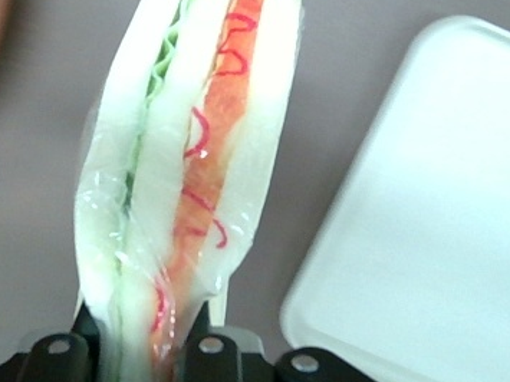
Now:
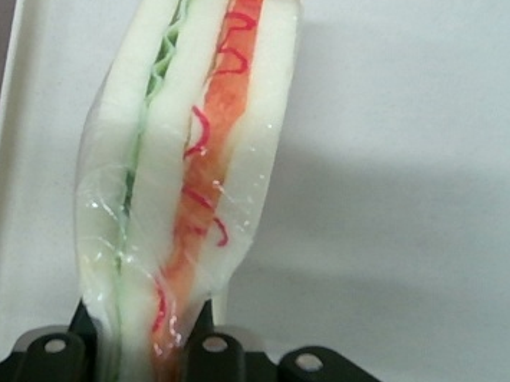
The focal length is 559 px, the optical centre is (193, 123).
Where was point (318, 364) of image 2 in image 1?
on the gripper
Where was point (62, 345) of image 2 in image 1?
on the gripper
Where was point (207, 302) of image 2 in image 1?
on the gripper
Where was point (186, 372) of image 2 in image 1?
on the gripper
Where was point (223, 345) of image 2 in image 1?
on the gripper
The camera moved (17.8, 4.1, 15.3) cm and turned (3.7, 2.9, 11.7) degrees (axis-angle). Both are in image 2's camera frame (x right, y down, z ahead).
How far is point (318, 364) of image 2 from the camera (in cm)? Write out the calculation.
Same point in image 1: it moves with the camera, so can't triangulate
Depth by eye: about 10.8 cm
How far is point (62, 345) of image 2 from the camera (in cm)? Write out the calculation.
Same point in image 1: it moves with the camera, so can't triangulate
Depth by eye: about 11.8 cm
